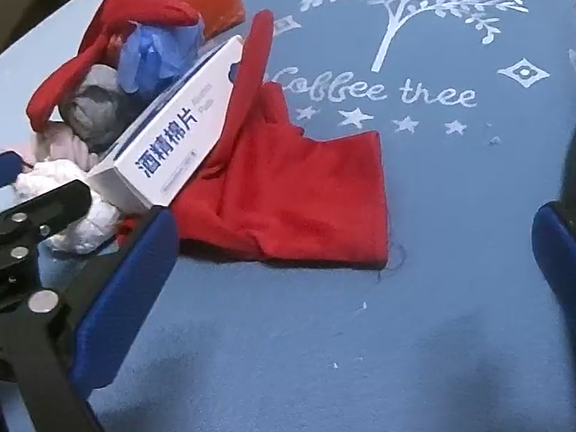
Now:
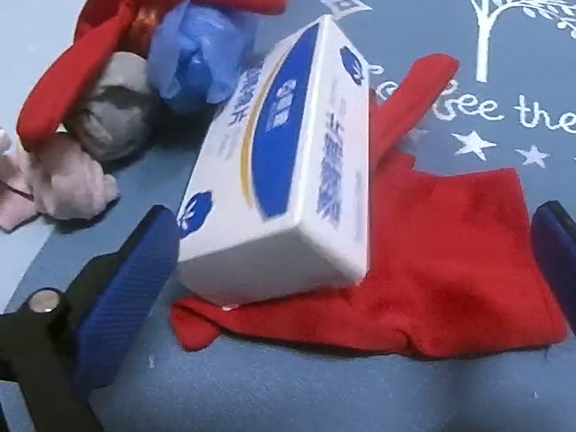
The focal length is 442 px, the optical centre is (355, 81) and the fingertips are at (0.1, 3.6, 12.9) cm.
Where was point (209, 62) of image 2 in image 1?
[156, 66]
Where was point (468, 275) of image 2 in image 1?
[320, 208]
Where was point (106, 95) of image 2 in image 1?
[86, 92]
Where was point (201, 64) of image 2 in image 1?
[143, 67]
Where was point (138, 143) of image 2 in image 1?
[112, 130]
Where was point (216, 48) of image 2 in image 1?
[163, 57]
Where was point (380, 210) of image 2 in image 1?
[261, 164]
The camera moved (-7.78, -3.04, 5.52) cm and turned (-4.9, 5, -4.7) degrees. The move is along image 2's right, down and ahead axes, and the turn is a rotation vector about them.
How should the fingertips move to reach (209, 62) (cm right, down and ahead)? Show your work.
Match in image 1: (156, 66)
Lens distortion: too large to triangulate
Estimated depth ≈ 15.7 cm
Right of the camera ≈ -5.4 cm
Down from the camera ≈ -0.7 cm
Offset = (right, down, depth) − fingertips = (-5.4, -0.7, 15.7) − (0.1, 3.6, 12.9) = (-5.5, -4.3, 2.8) cm
Between the fingers? no
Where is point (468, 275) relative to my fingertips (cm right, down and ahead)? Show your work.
Match in image 1: (320, 208)
Lens distortion: noticeable, but triangulation still works here
Without the rotation = (320, 208) rotated by (4.9, -5, 4.7) degrees = (273, 164)
Parallax in x = 273 − 468 = -195 px
Pixels from centre = 273 − 355 = -82 px
Depth = (focal length × move right − pixels from centre × move ahead) ÷ parallax = (442 × (-7.78) − (-82) × 5.52) ÷ (-195) = (-3438.76 − (-452.64)) ÷ (-195) = -2986.12 ÷ (-195) = 15.3 cm
Right of the camera ≈ 4.3 cm
Down from the camera ≈ 7.4 cm
Offset = (right, down, depth) − fingertips = (4.3, 7.4, 15.3) − (0.1, 3.6, 12.9) = (4.2, 3.8, 2.4) cm
Between the fingers? no
